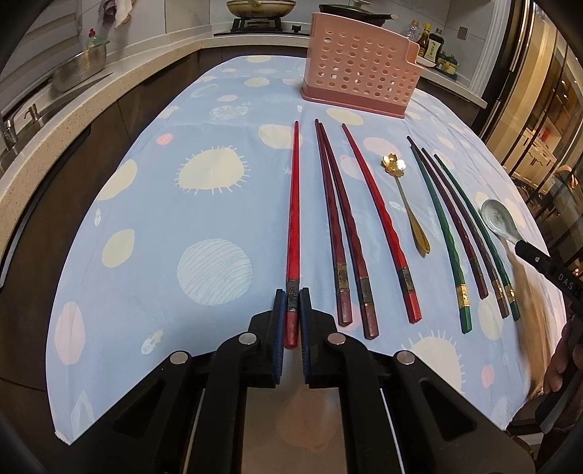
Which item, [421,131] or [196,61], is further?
[196,61]

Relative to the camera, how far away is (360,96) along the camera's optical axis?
290mm

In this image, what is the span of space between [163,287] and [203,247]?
0.038m

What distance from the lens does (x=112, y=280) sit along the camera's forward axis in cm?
11.9

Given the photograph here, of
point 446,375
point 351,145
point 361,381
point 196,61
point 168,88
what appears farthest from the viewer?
point 196,61

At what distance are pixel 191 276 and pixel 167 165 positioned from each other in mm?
123

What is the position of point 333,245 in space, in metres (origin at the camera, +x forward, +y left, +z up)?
(0.155, -0.029, -0.006)

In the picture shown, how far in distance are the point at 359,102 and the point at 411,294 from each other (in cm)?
30.1

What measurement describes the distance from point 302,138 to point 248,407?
241 millimetres

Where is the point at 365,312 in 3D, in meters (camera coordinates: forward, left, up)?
(0.128, -0.046, -0.047)

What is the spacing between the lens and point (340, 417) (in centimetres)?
9.2

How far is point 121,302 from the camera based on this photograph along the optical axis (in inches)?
4.43

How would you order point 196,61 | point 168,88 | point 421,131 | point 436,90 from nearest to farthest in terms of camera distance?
point 421,131
point 168,88
point 196,61
point 436,90

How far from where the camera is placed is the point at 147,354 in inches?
3.89

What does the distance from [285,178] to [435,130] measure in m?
0.334

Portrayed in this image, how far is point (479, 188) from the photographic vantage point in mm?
239

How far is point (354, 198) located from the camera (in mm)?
185

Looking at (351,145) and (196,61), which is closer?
(351,145)

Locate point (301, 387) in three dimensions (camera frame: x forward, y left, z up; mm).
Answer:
(102, -5, -81)

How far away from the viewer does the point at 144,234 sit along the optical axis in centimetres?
14.3

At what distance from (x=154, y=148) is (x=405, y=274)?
0.881 ft

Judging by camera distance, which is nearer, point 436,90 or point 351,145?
point 351,145

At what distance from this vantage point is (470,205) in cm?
20.5
